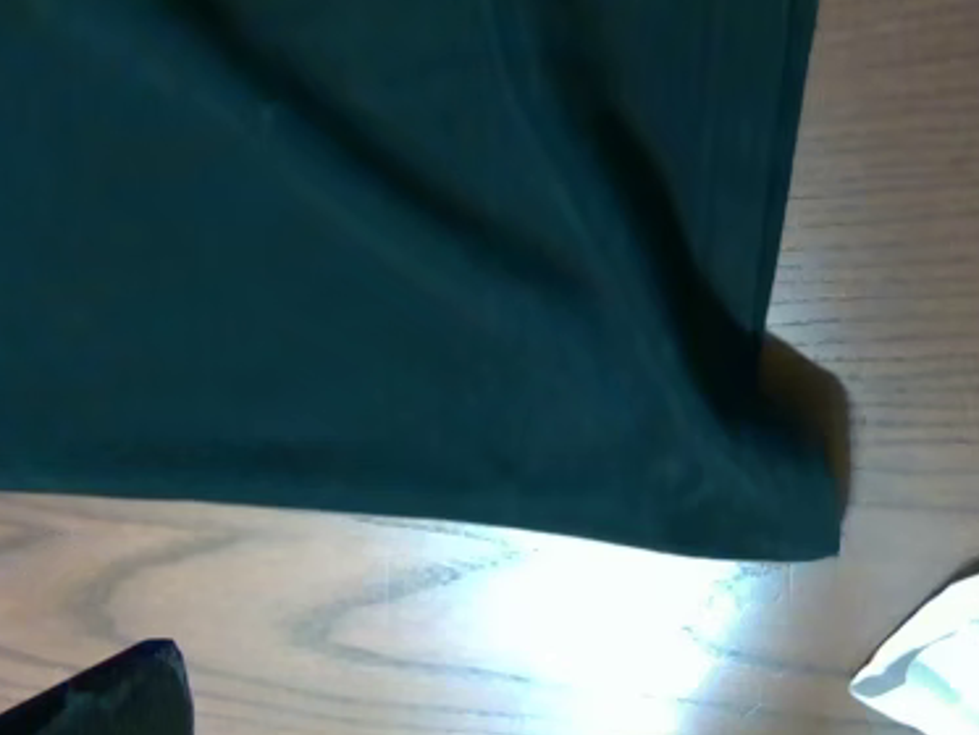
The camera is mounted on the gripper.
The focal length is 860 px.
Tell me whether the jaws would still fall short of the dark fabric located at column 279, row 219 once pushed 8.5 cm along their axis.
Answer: Yes.
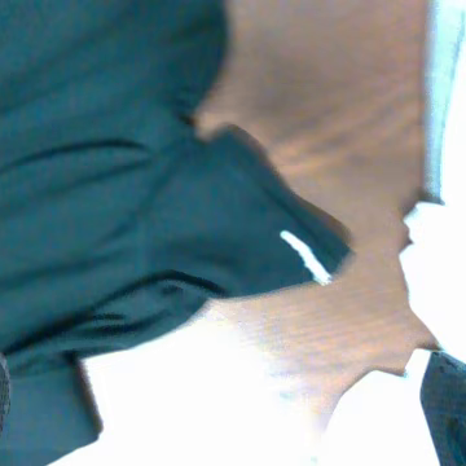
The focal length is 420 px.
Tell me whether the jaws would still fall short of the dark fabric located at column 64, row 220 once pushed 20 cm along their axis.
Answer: Yes.
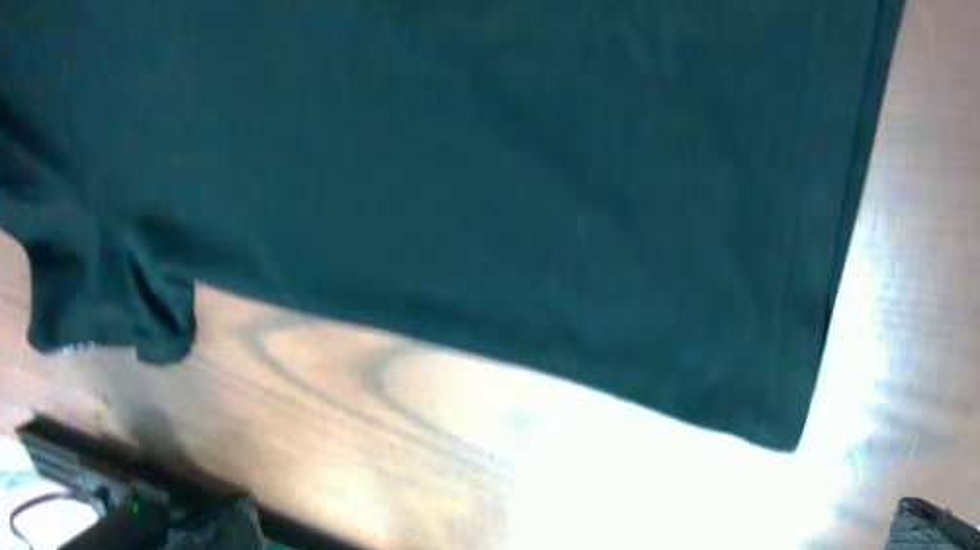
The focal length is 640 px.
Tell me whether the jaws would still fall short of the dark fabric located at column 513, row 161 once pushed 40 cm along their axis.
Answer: No.
